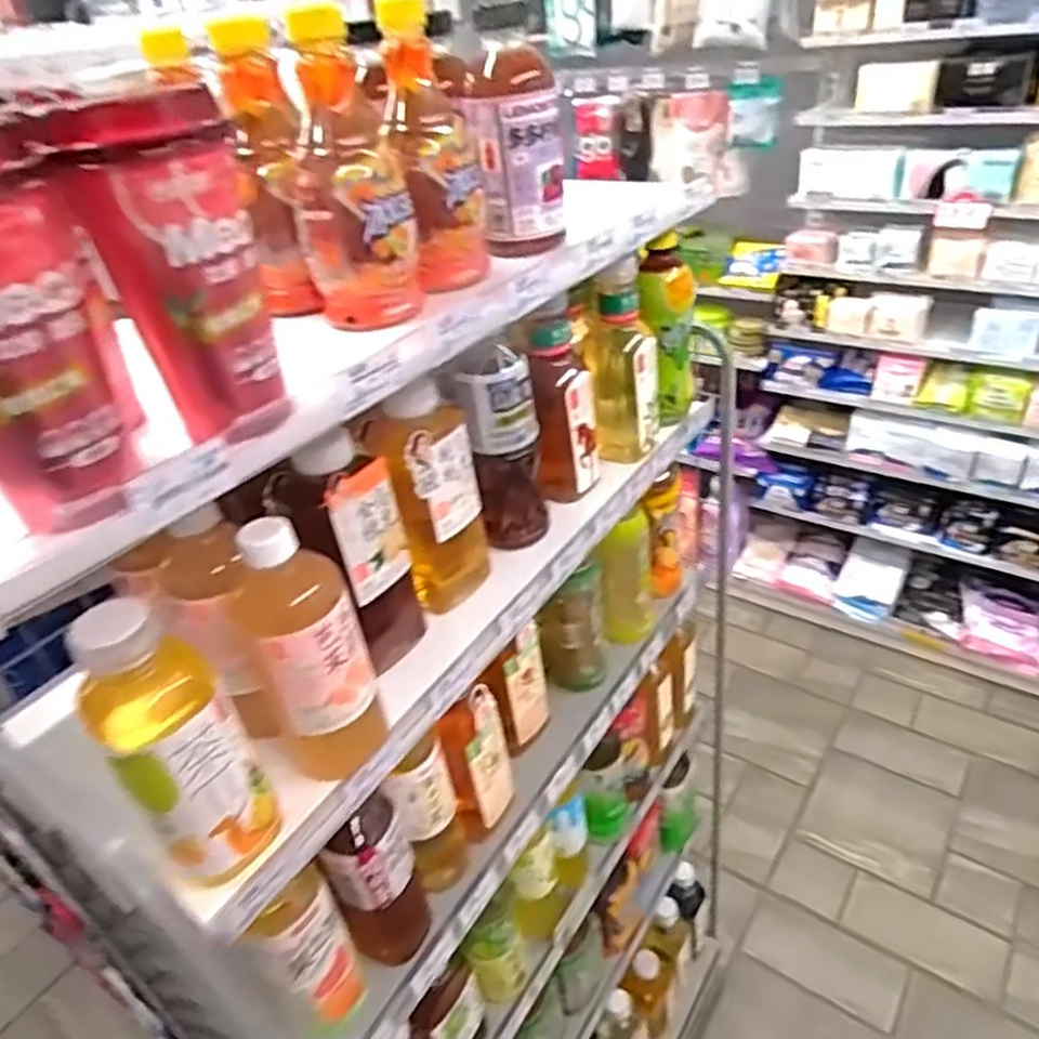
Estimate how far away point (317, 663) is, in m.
0.45
